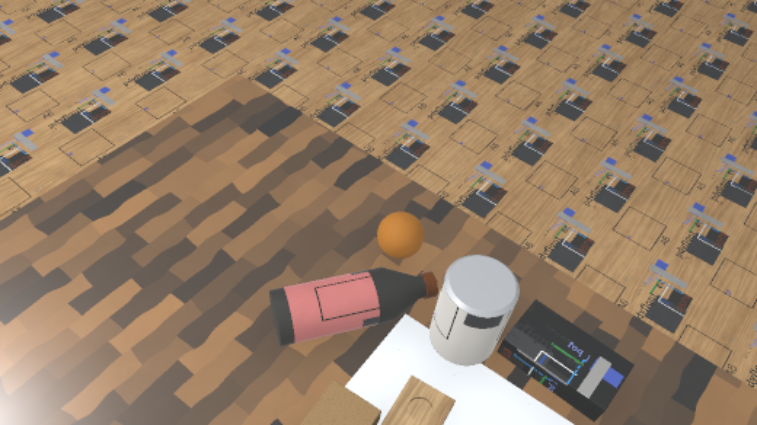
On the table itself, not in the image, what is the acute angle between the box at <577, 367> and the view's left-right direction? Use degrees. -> About 39°.
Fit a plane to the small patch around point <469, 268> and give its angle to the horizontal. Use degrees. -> About 0°.
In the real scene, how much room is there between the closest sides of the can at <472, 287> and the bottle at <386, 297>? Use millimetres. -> About 10 mm.
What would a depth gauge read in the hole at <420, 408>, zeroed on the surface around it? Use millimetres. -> About 4 mm.
